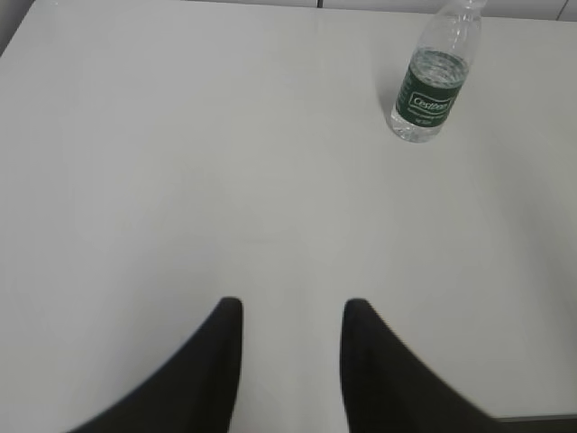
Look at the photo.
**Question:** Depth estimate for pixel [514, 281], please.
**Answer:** Close to 39.0 cm.

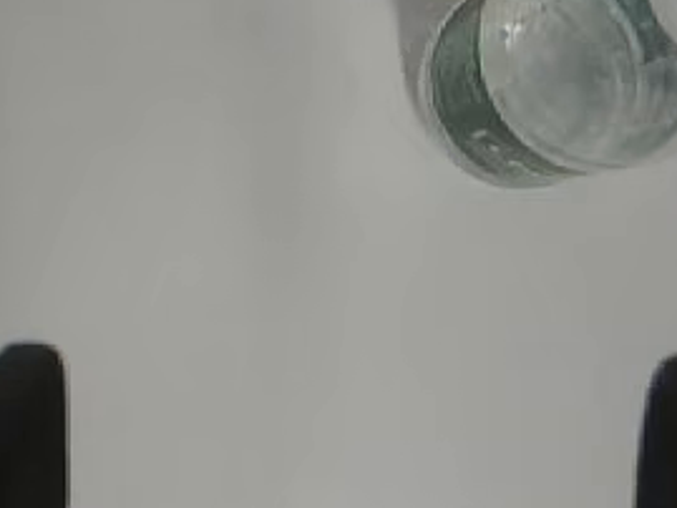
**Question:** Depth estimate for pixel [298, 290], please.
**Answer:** Close to 36.5 cm.

